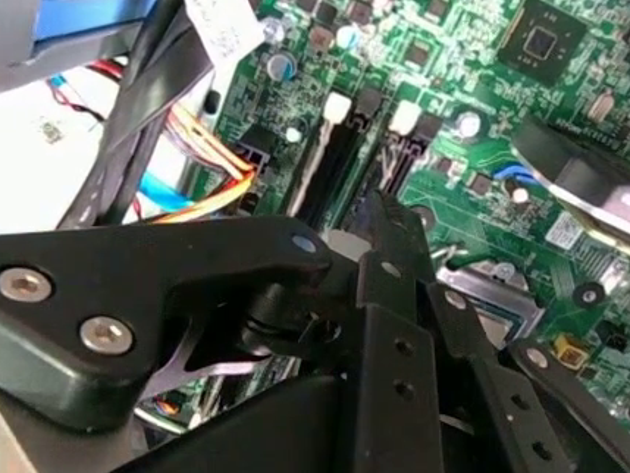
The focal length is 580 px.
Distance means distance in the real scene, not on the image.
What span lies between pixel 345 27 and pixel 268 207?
6.8 cm

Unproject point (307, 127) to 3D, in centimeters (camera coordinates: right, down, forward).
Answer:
(-0.2, -3.7, 20.3)

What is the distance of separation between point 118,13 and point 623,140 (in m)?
0.162

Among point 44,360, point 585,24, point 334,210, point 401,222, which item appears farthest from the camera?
point 334,210

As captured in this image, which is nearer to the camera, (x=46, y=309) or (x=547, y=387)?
(x=46, y=309)

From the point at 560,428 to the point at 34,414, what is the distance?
9.0 centimetres

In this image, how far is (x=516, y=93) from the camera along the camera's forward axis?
0.631 feet

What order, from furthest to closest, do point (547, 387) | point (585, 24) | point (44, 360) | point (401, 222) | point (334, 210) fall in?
point (334, 210)
point (585, 24)
point (401, 222)
point (547, 387)
point (44, 360)

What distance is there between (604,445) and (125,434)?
0.082 metres

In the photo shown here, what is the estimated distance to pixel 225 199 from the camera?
17.9cm

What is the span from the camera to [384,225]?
14.8cm

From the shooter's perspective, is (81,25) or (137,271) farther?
(81,25)

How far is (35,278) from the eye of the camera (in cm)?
8.0

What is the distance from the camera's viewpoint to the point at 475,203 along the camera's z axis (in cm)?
20.9

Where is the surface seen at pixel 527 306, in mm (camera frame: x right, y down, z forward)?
(82, 27, 219)

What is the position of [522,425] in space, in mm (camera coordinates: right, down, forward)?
(33, 30, 88)

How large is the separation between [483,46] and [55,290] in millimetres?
156

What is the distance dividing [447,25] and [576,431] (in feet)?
0.431

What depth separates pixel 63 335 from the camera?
0.239 feet

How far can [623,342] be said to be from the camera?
219mm

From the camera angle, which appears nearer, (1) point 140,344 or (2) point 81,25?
(1) point 140,344

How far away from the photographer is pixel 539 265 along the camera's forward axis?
218mm

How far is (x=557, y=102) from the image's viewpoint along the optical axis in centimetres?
19.2
